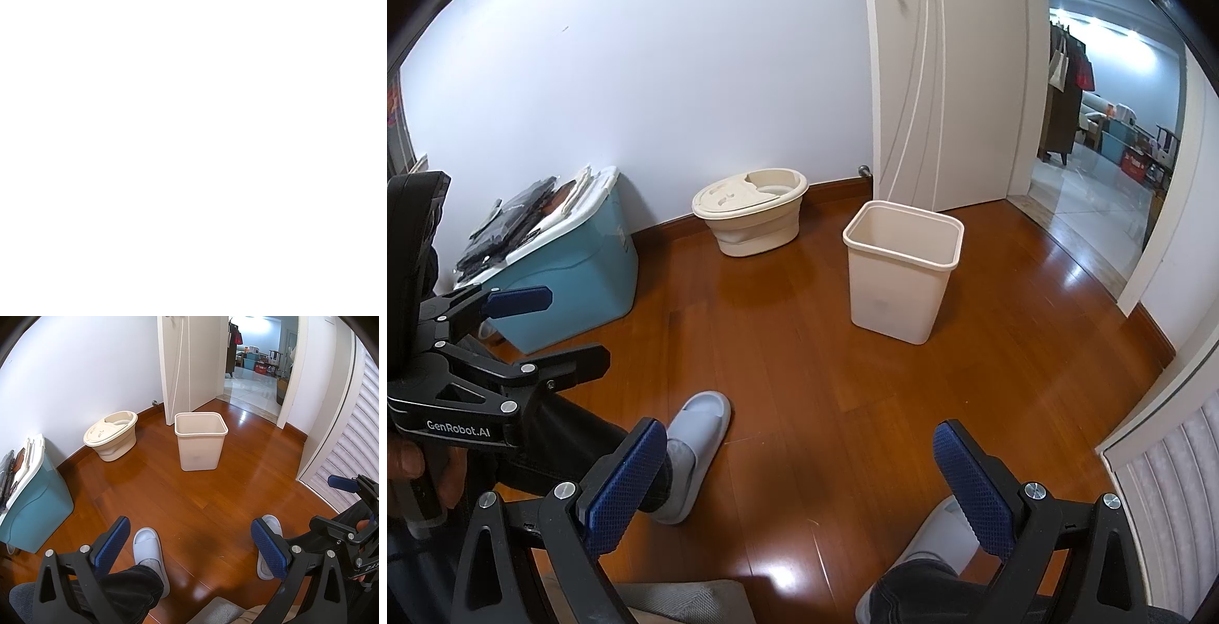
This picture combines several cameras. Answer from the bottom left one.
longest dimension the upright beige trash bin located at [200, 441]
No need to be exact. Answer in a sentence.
Physically, the upright beige trash bin located at [200, 441] is about 319 millimeters in length.
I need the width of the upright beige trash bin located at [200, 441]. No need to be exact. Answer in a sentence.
The breadth of the upright beige trash bin located at [200, 441] is about 211 millimeters.
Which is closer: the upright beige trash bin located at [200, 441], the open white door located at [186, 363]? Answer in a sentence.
Looking at the upright beige trash bin located at [200, 441] and the open white door located at [186, 363], the camera sits closer to the upright beige trash bin.
